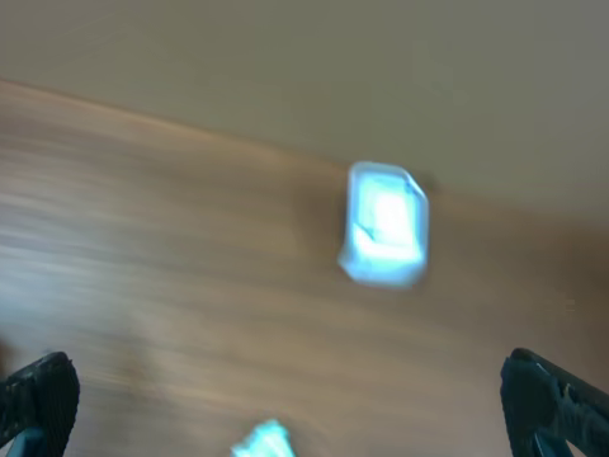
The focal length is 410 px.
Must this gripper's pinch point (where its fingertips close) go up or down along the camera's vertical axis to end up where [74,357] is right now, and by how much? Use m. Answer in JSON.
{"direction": "down", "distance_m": 0.103}

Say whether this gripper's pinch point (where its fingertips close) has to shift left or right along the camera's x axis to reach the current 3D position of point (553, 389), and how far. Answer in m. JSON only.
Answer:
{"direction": "right", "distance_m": 0.052}

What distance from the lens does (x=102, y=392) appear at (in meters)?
0.415

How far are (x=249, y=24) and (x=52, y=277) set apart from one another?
0.374m

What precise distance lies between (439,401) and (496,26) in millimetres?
429

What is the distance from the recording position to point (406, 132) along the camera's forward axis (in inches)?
23.39

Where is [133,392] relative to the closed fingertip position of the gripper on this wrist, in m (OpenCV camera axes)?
(-0.174, 0.138, 0.327)

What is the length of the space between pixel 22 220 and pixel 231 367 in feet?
1.043

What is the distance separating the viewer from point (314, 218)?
59.2cm

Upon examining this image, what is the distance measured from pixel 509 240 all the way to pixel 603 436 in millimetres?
641

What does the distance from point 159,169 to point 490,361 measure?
51.4 cm

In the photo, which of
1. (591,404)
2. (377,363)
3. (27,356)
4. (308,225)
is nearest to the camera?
(591,404)

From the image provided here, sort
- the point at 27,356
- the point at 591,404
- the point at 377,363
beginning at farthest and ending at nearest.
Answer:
the point at 377,363
the point at 27,356
the point at 591,404

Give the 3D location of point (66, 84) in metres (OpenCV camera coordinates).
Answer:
(-0.346, -0.210, 0.585)

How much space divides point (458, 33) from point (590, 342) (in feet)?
1.491

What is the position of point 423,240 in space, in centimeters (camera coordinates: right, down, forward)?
(17.5, 1.8, 61.3)

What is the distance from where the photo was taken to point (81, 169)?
1.818 feet

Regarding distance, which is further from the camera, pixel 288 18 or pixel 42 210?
pixel 42 210

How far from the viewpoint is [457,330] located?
1.784ft

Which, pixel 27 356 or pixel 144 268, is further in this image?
pixel 144 268

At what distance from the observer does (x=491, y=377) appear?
51.9cm

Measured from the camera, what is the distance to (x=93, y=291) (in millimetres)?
469

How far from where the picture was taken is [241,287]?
512 mm

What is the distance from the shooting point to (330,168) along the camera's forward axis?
0.649 m

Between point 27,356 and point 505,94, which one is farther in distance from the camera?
point 505,94

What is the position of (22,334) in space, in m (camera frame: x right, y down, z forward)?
(-0.302, 0.114, 0.427)

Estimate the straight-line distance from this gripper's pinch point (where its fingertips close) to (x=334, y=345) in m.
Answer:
0.418
